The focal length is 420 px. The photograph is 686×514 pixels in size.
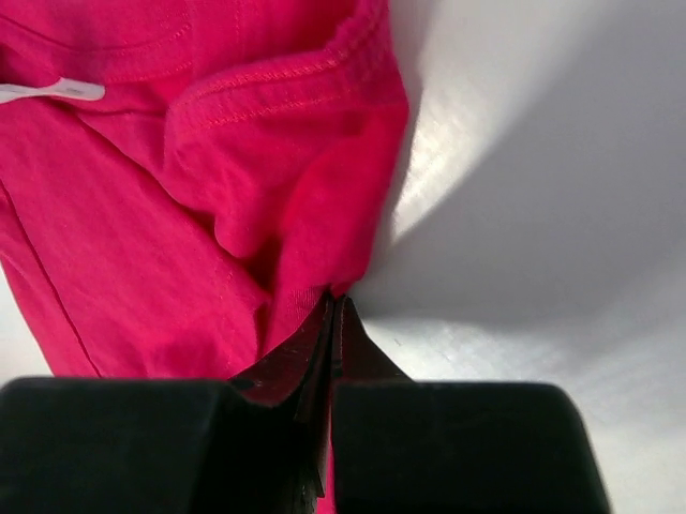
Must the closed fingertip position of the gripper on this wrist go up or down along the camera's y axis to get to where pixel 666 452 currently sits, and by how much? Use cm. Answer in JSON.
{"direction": "down", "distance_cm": 3.7}

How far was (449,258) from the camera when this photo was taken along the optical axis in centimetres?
12.1

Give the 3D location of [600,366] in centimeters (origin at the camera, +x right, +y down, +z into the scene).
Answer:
(6.8, 3.1, 11.4)

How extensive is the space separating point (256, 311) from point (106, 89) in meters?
0.103

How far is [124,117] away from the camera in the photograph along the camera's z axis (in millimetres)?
161

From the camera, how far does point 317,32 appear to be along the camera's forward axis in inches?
4.24

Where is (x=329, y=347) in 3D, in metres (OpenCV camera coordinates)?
(-0.005, 0.022, 0.101)

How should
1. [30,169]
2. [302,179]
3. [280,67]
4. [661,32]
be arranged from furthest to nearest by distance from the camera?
[30,169]
[302,179]
[280,67]
[661,32]

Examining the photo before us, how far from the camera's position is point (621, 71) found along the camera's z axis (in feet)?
0.270

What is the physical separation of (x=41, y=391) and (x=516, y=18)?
0.329 ft

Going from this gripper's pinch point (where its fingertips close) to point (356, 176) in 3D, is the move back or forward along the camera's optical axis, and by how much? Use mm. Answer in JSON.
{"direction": "back", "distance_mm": 31}

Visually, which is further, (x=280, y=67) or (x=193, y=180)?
(x=193, y=180)

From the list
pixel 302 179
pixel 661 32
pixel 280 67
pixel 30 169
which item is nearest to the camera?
pixel 661 32

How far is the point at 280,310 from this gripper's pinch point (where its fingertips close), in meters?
0.021

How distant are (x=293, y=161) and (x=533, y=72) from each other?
0.065m

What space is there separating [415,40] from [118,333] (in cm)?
24.0

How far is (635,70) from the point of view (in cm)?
8.1

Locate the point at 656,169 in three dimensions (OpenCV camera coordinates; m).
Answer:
(0.064, -0.018, 0.087)

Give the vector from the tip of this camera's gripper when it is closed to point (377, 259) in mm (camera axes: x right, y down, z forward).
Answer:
(14, -17, -16)

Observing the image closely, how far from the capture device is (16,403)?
0.033 metres

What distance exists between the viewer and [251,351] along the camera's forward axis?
17.4cm

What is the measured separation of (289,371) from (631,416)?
0.098m

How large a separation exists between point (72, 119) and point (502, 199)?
0.583 ft

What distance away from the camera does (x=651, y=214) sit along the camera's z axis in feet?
0.300

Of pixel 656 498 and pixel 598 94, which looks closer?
pixel 598 94

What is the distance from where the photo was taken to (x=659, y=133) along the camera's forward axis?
3.31 inches
